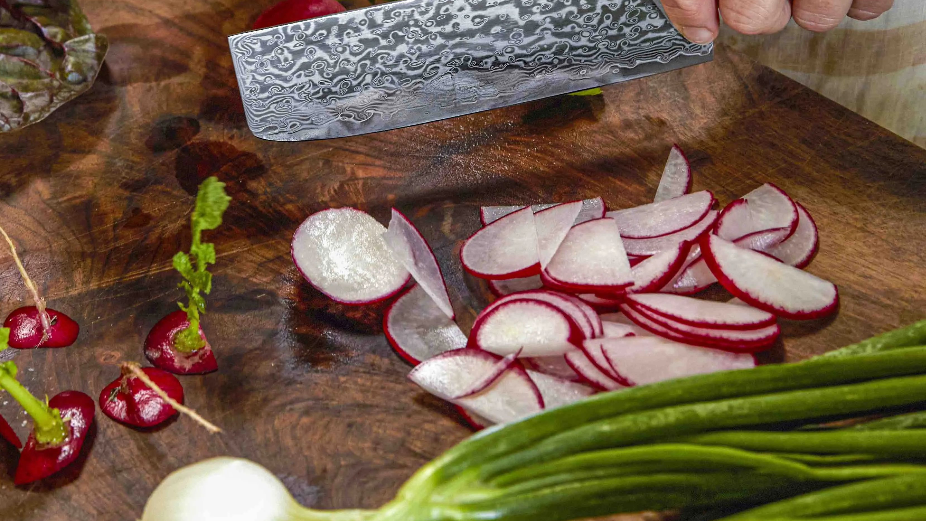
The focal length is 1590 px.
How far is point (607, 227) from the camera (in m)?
0.544
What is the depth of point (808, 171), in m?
0.569
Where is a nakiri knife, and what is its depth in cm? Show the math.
Pixel: (458, 50)
Endpoints: (240, 87), (710, 44)
Size in pixels = √((710 - 240)² + (87 - 44)²) = 472 px
Actual size ≈ 17.0 cm
Distance from the camera = focal length · actual size / size in pixels = 1590 · 17.0 / 472 = 57.3 cm
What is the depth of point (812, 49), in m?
0.638
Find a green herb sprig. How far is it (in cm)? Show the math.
Pixel: (199, 261)
Endpoints: (185, 350), (212, 176)
Size in pixels = √((212 - 185)² + (350 - 176)²) = 176 px
Actual size ≈ 5.6 cm
Distance from the camera = focal length · actual size / size in pixels = 1590 · 5.6 / 176 = 50.6 cm
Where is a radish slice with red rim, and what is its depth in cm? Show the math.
Pixel: (668, 359)
Endpoints: (607, 358), (754, 361)
Size in pixels = √((754 - 607)² + (361 - 358)²) = 147 px
Actual size ≈ 4.7 cm
Distance from the camera = focal length · actual size / size in pixels = 1590 · 4.7 / 147 = 50.8 cm
